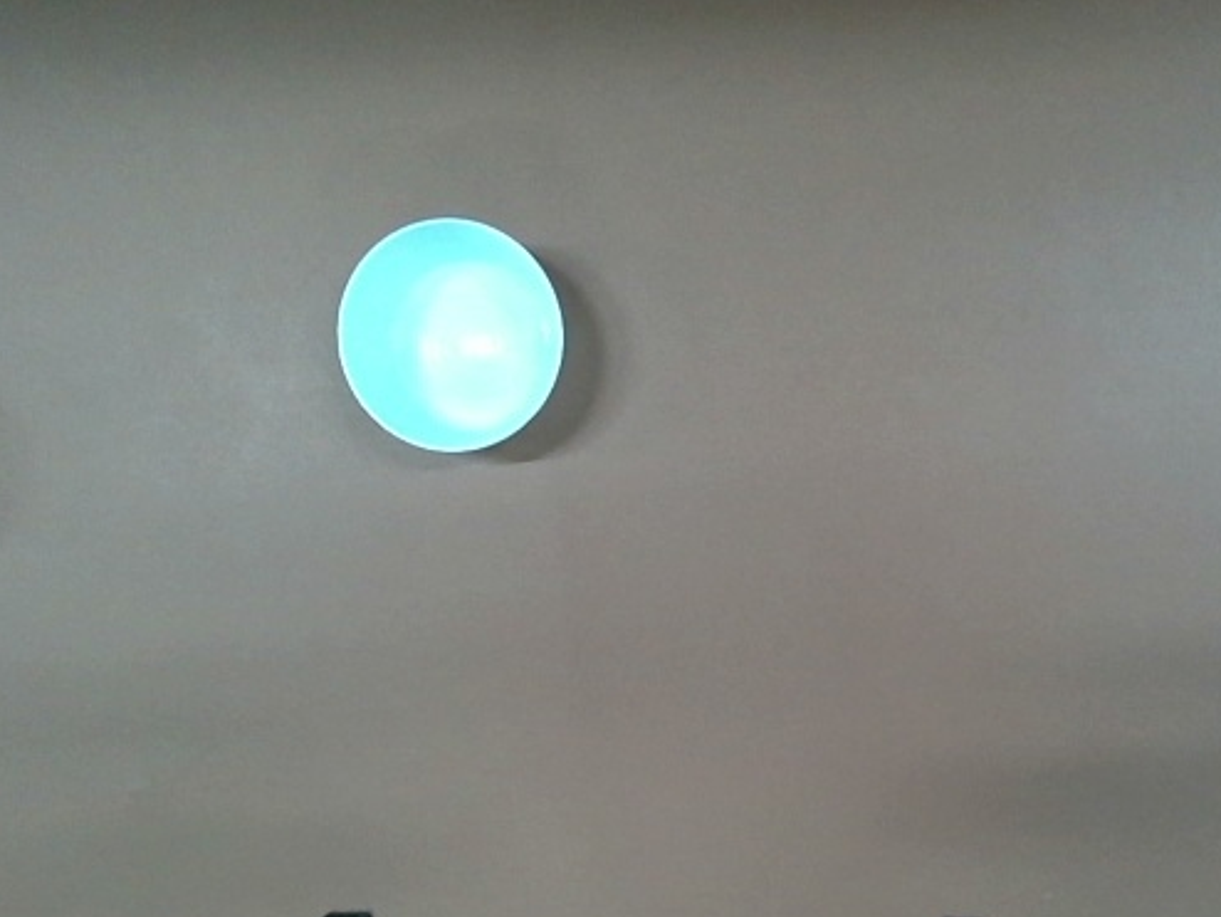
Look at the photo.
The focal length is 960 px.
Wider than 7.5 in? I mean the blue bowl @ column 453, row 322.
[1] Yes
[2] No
[2]
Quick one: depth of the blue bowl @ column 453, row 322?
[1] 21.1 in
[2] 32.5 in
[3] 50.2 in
[1]
